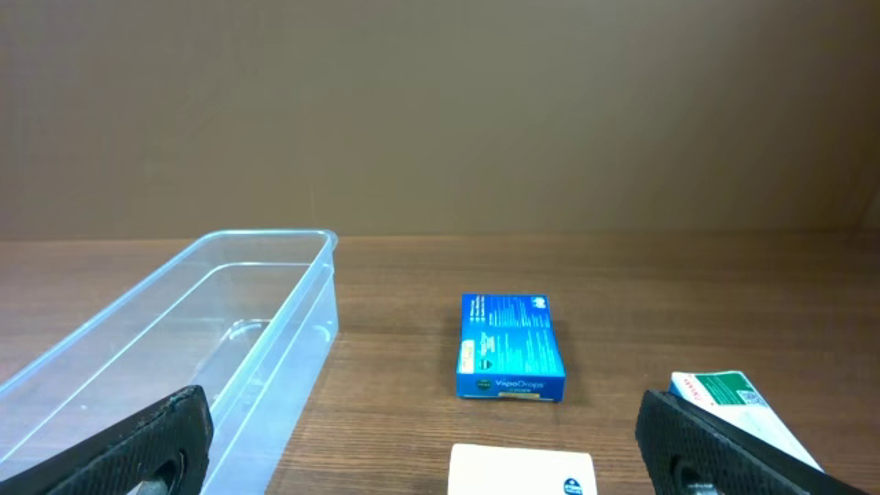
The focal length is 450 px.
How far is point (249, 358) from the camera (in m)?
0.254
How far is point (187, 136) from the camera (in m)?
0.594
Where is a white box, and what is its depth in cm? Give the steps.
Position in the image: (523, 472)
Edges: (448, 468), (593, 468)
Size in pixels = 593 - 448 = 145 px
True size ≈ 7.9 cm
Distance from the camera = focal length * true size / size in pixels = 450 * 7.9 / 145 = 24.5 cm
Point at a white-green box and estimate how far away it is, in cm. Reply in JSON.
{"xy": [737, 407], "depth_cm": 30.1}
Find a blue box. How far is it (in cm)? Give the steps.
Position in the image: (512, 348)
Edges: (460, 346), (559, 348)
Size in pixels = sqrt((559 - 460)^2 + (348 - 346)^2) = 99 px
True size ≈ 8.0 cm
Distance from the camera = focal length * true size / size in pixels = 450 * 8.0 / 99 = 36.4 cm
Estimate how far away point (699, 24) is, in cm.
50.2
